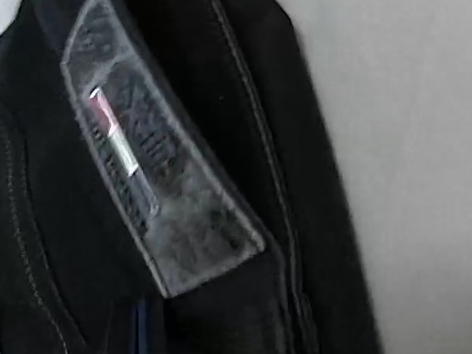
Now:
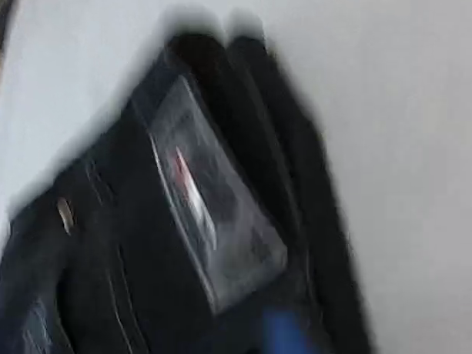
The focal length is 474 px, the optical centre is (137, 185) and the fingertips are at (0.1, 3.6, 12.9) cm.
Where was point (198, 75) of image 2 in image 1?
out of view
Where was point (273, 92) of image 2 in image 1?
out of view
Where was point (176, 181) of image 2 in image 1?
[97, 119]
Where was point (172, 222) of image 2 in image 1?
[94, 170]
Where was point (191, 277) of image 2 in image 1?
[127, 244]
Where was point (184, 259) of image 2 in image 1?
[115, 221]
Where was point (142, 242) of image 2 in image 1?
[61, 194]
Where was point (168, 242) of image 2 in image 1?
[92, 195]
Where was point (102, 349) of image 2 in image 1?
[24, 329]
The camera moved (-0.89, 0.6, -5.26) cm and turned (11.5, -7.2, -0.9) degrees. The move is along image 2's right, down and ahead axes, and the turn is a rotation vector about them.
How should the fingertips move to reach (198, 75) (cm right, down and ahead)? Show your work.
Match in image 1: out of view, so can't triangulate
Depth by eye ≈ 19.2 cm
Right of the camera = (x − centre x) × depth / focal length = (198 − 137) × 19.2 / 474 = 2.5 cm
Down from the camera = (y − centre y) × depth / focal length = (75 − 185) × 19.2 / 474 = -4.5 cm
Offset = (right, down, depth) − fingertips = (2.5, -4.5, 19.2) − (0.1, 3.6, 12.9) = (2.4, -8.1, 6.3) cm
Between the fingers? no
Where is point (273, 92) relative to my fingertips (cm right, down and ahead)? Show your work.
Match in image 1: out of view, so can't triangulate
Depth by eye ≈ 19.2 cm
Right of the camera ≈ 5.7 cm
Down from the camera ≈ -3.9 cm
Offset = (right, down, depth) − fingertips = (5.7, -3.9, 19.2) − (0.1, 3.6, 12.9) = (5.6, -7.5, 6.3) cm
Between the fingers? no
